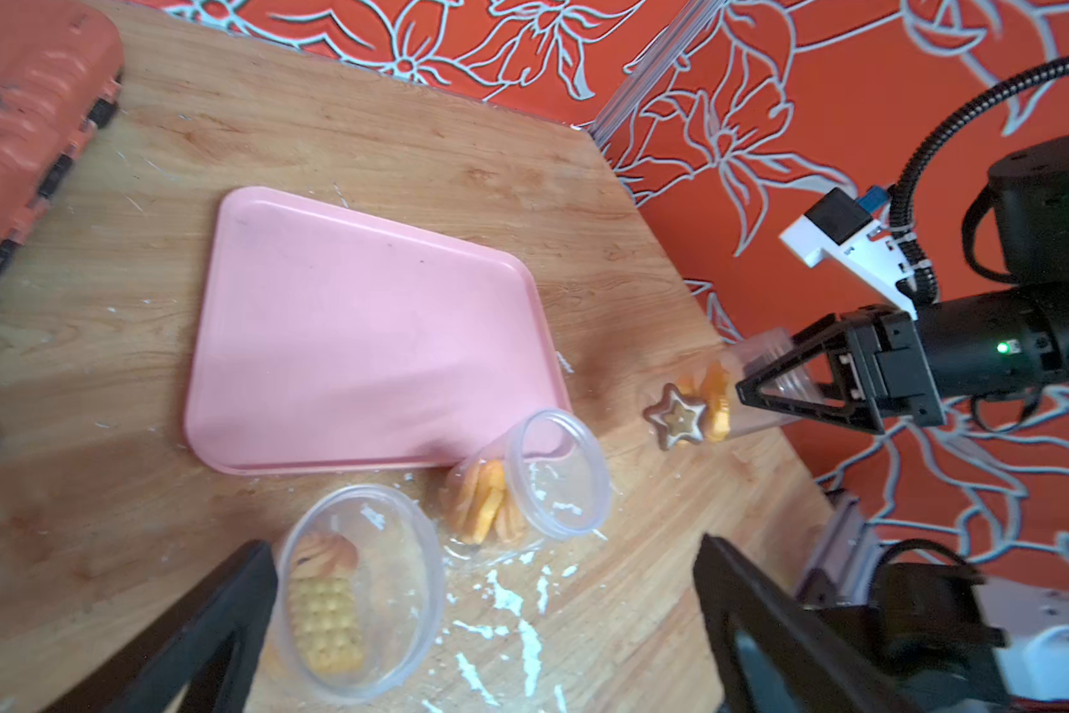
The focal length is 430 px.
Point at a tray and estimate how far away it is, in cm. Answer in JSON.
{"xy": [376, 350], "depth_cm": 35.1}
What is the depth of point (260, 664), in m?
0.222
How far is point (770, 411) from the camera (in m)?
0.339
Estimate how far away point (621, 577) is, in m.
0.366
